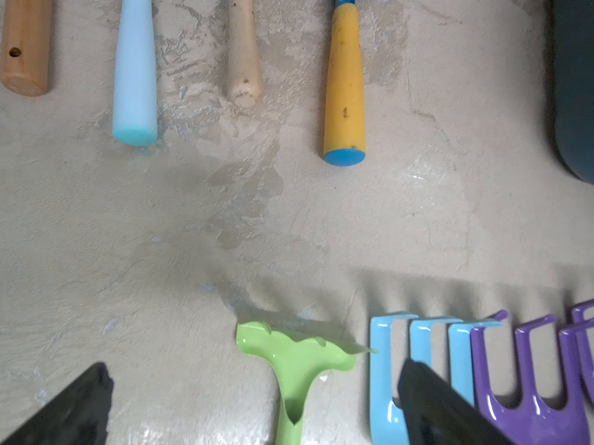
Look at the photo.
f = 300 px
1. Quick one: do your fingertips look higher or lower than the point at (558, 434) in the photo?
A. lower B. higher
B. higher
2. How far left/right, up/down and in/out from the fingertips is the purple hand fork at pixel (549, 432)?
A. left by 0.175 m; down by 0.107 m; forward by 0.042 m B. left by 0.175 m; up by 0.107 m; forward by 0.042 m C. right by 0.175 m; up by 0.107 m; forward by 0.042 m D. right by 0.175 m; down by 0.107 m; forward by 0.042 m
D. right by 0.175 m; down by 0.107 m; forward by 0.042 m
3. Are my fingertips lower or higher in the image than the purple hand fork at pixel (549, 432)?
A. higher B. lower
A. higher
